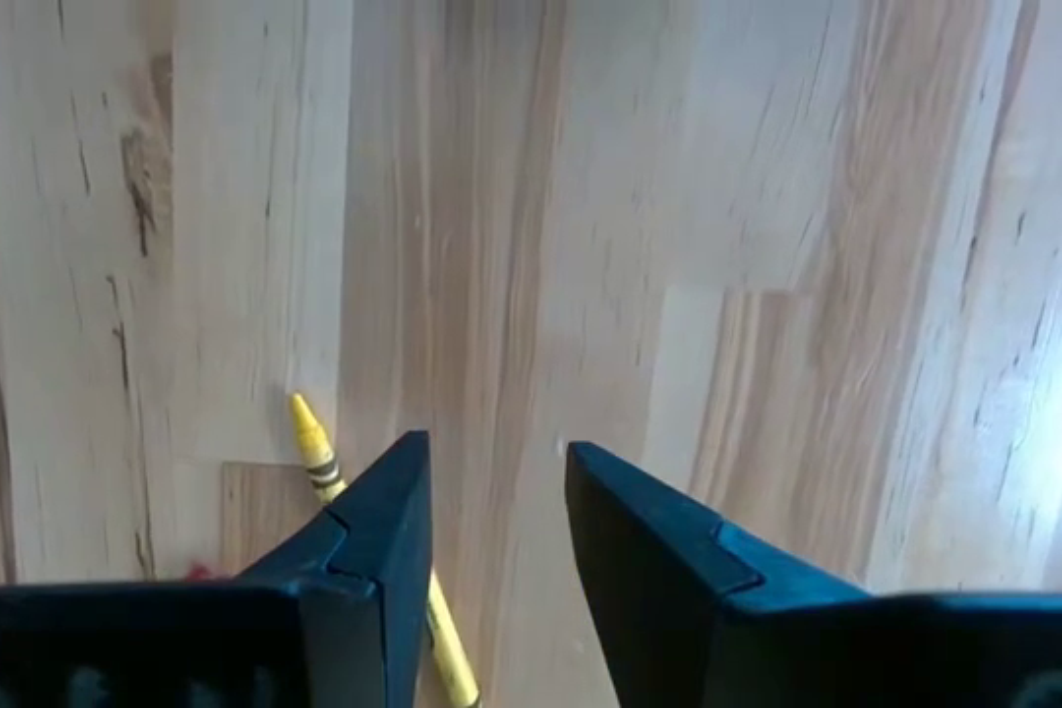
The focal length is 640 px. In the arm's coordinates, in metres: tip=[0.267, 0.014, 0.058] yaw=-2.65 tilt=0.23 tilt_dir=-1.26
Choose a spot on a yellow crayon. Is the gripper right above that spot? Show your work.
Yellow crayon: pixel (313, 451)
Where the gripper would land: (481, 387)
Error right in the image ~ -0.045 m
Error up in the image ~ -0.017 m
Image right, in the arm's axes = (cos(yaw), sin(yaw)) = (cos(-2.65), sin(-2.65)) = (-0.882, -0.472)
Image up, in the arm's axes = (-sin(yaw), cos(yaw)) = (0.472, -0.882)
Move = error right * image right + error up * image up = -0.045 * (-0.882, -0.472) + (-0.017) * (0.472, -0.882) = (0.032, 0.036) m
Target = tip + move = (0.267, 0.014) + (0.032, 0.036) = (0.299, 0.050) m
Length of the move = sqrt(0.032**2 + 0.036**2) = 0.048 m
Lined up (within 0.02 m)? 0.048 >= 0.02, so no
